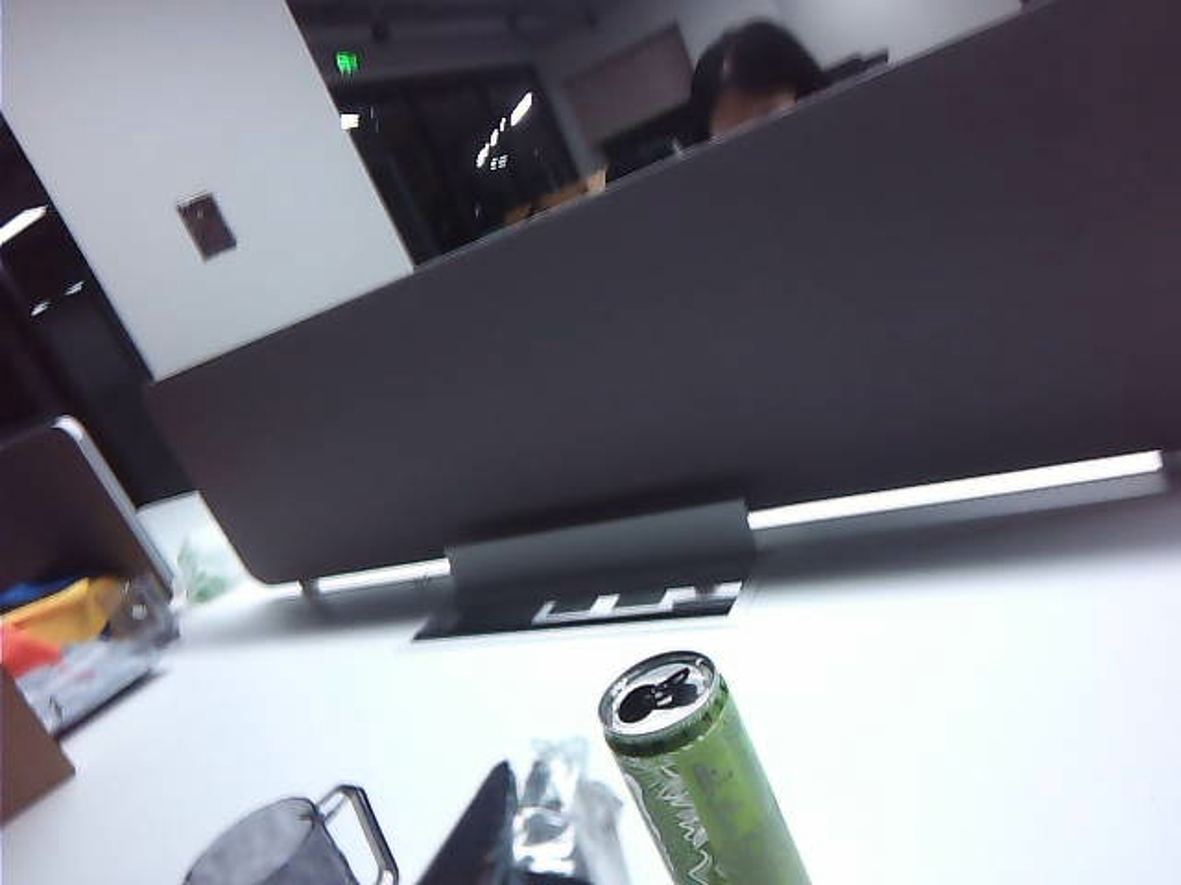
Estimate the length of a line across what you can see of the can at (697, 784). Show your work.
True size ≈ 5.2 cm
Opposite edges: (641, 809), (757, 759)
Size in pixels = √((757 - 641)² + (809 - 759)²) = 126 px
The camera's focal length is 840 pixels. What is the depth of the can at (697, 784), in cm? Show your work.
Distance = focal length · true size / size in pixels = 840 · 5.2 / 126 = 34.7 cm
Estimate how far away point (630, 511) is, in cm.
80.6
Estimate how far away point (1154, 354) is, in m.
0.563
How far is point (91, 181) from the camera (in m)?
2.861
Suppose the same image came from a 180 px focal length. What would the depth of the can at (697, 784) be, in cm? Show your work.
Distance = focal length · true size / size in pixels = 180 · 5.2 / 126 = 7.4 cm
